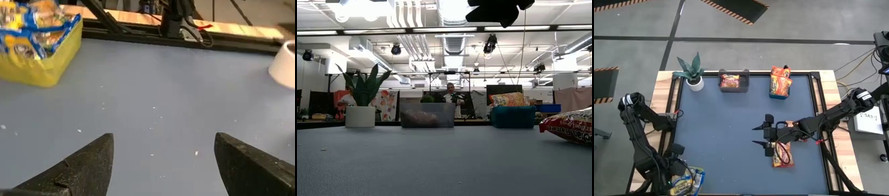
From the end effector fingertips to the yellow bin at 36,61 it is 32 centimeters.
